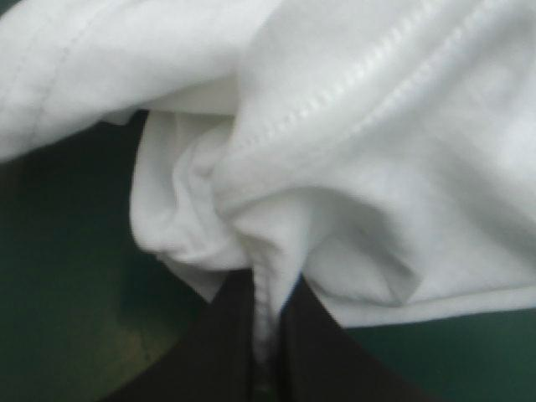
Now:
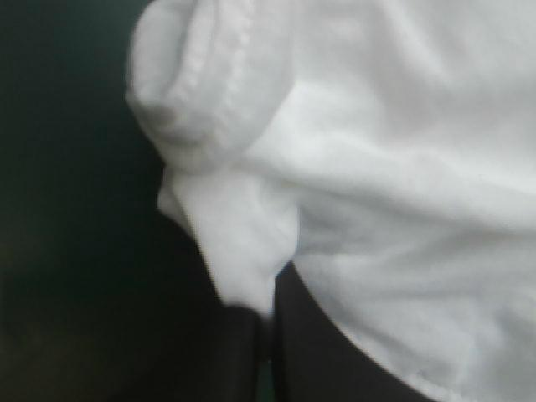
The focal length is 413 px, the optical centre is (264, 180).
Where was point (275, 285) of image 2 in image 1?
moved
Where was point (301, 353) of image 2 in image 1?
on the gripper
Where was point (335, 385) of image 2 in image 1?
on the gripper
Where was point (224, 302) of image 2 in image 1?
on the gripper
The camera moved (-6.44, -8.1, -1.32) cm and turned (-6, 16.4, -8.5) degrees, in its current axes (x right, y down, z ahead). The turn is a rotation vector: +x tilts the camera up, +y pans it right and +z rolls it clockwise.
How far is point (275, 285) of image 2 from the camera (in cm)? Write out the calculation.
Same point in image 1: it moved, so can't triangulate
Estimated depth ~ 9.8 cm
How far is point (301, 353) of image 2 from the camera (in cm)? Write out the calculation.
Same point in image 1: it moves with the camera, so can't triangulate
Estimated depth ~ 7.2 cm
